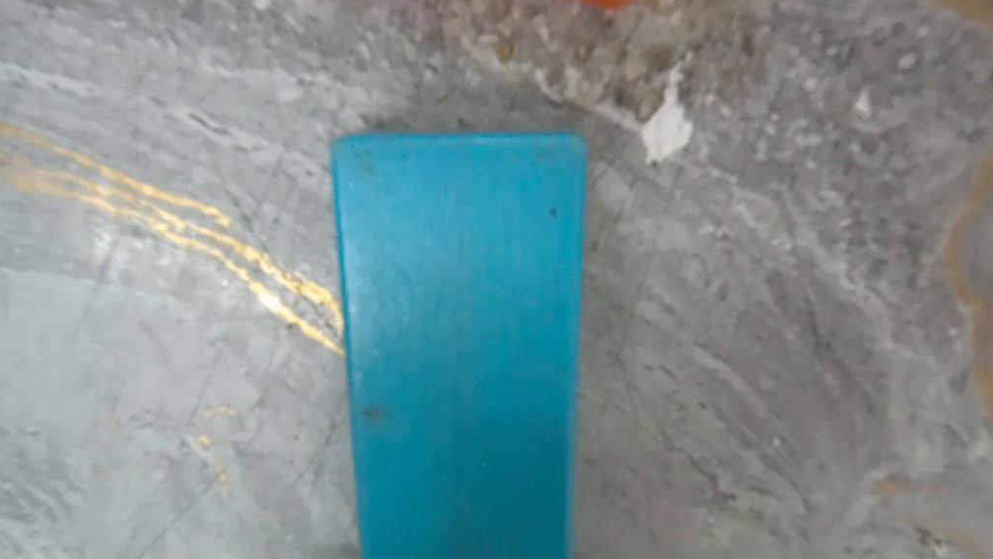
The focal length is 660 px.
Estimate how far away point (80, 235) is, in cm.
9.5
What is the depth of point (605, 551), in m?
0.10
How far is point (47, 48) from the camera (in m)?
0.09
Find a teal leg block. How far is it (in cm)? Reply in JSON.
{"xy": [459, 212], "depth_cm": 7.6}
